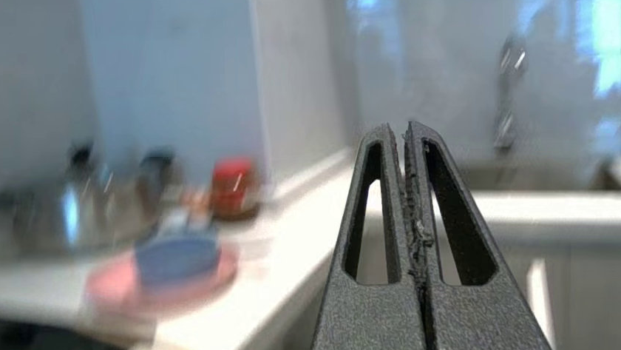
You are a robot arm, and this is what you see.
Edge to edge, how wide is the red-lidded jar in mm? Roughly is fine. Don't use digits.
eighty-nine millimetres
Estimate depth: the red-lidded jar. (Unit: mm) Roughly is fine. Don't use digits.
nine hundred thirteen millimetres
